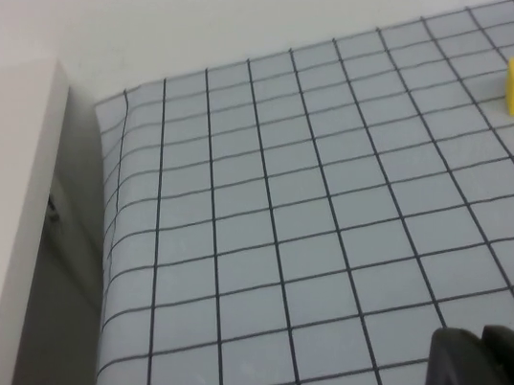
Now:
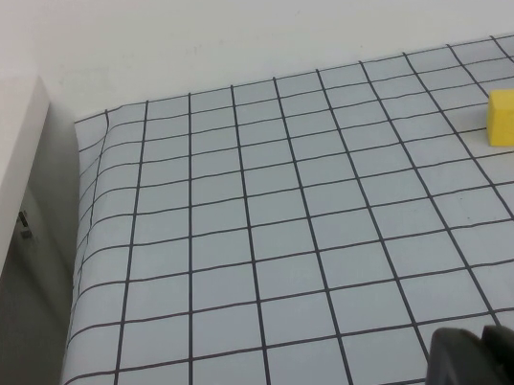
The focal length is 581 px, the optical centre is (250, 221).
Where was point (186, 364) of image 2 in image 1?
[215, 346]
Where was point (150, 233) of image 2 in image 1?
[175, 217]
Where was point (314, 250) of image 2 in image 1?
[335, 229]
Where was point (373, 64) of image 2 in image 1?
[391, 31]
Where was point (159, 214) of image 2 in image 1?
[182, 197]
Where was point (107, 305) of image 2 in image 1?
[137, 290]
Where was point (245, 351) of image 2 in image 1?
[271, 332]
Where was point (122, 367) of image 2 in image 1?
[154, 350]
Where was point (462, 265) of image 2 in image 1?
[482, 241]
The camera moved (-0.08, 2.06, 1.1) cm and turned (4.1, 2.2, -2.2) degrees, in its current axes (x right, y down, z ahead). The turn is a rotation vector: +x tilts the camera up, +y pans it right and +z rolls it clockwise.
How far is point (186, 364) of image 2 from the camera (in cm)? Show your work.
In image 1: (215, 346)
Lens distortion: small
Without the rotation = (215, 346) rotated by (-4.1, -2.2, 2.2) degrees = (186, 389)
Disparity in y = 389 - 364 = 25 px
Pixels from centre = 389 - 221 = 168 px
Depth = (focal length · move down - pixels from centre · move ahead) / disparity = (581 · 2.06 - 168 · 1.1) / 25 = (1196.86 - 184.8) / 25 = 1012.06 / 25 = 40.5 cm
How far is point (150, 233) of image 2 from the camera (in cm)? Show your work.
In image 1: (175, 217)
Lens distortion: small
Without the rotation = (175, 217) rotated by (-4.1, -2.2, 2.2) degrees = (151, 255)
Disparity in y = 255 - 233 = 22 px
Pixels from centre = 255 - 221 = 34 px
Depth = (focal length · move down - pixels from centre · move ahead) / disparity = (581 · 2.06 - 34 · 1.1) / 22 = (1196.86 - 37.4) / 22 = 1159.46 / 22 = 52.7 cm
